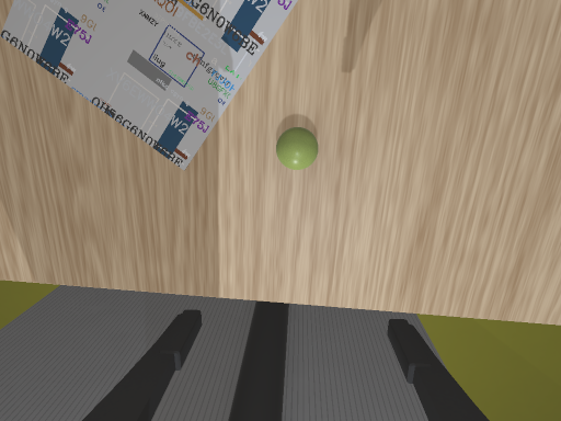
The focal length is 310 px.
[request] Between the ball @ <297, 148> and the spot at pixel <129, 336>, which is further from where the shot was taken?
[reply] The spot at pixel <129, 336>.
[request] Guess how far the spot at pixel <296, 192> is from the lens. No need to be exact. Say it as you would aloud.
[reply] Three hundred twenty-eight millimetres.
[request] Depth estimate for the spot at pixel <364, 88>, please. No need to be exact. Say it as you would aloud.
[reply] Two hundred ninety-two millimetres.
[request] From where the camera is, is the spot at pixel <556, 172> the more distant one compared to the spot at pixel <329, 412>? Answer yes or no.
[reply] No.
